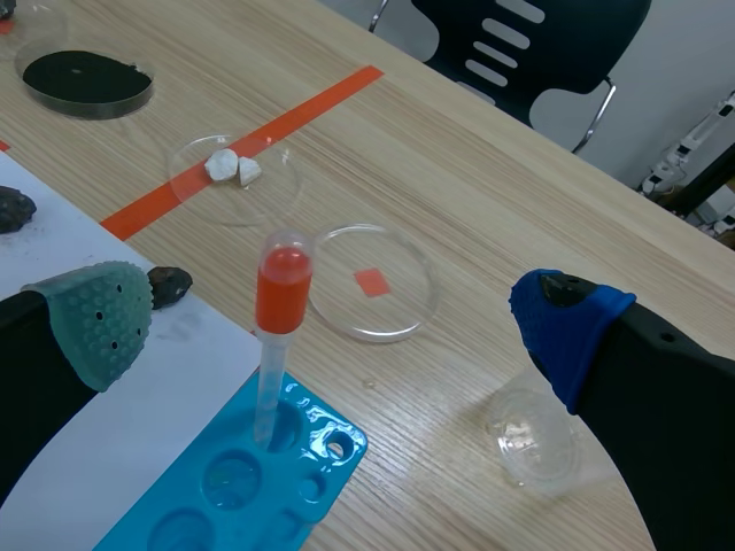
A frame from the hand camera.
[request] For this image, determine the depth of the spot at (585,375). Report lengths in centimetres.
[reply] Around 9.1 centimetres.
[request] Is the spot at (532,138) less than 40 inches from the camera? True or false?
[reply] True.
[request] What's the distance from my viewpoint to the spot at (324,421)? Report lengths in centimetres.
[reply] Around 16.6 centimetres.
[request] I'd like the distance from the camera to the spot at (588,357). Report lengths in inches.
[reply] Around 3.5 inches.
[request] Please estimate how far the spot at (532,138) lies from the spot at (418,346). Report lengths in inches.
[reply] Around 12.0 inches.
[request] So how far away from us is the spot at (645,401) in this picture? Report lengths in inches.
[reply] Around 3.0 inches.
